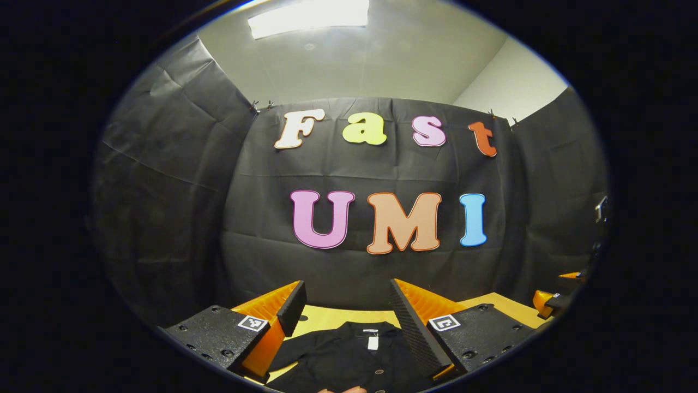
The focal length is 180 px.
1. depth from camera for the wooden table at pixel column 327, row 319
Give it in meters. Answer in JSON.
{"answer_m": 0.528}
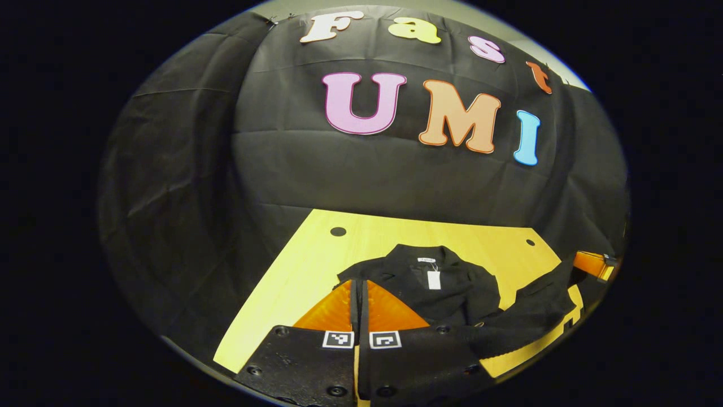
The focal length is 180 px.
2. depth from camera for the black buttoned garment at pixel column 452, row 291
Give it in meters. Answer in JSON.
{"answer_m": 0.305}
